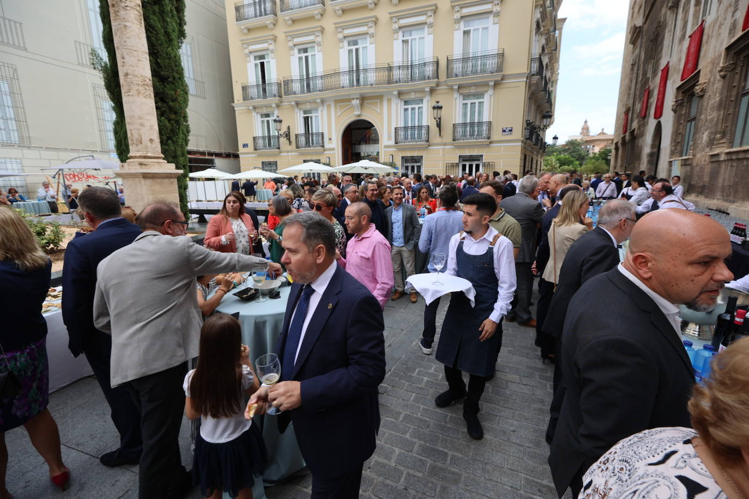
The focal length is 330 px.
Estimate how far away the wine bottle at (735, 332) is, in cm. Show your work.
Edge pixels: (740, 308), (721, 350)
Actual size ≈ 28.2 cm
Apparent size = √((740 − 721)² + (350 − 308)²) = 46 px
Depth = focal length × actual size ÷ apparent size = 330 × 28.2 ÷ 46 = 202.3 cm
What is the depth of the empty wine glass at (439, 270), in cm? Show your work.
Edge pixels: (445, 258), (441, 285)
Actual size ≈ 25.1 cm
Apparent size = √((445 − 441)² + (285 − 258)²) = 27 px
Depth = focal length × actual size ÷ apparent size = 330 × 25.1 ÷ 27 = 306.8 cm
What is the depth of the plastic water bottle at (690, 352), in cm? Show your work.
Edge pixels: (683, 339), (693, 364)
Actual size ≈ 17.1 cm
Apparent size = √((693 − 683)² + (364 − 339)²) = 27 px
Depth = focal length × actual size ÷ apparent size = 330 × 17.1 ÷ 27 = 209.0 cm
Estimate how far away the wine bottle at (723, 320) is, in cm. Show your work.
Edge pixels: (729, 296), (718, 351)
Actual size ≈ 35.4 cm
Apparent size = √((729 − 718)² + (351 − 296)²) = 56 px
Depth = focal length × actual size ÷ apparent size = 330 × 35.4 ÷ 56 = 208.6 cm
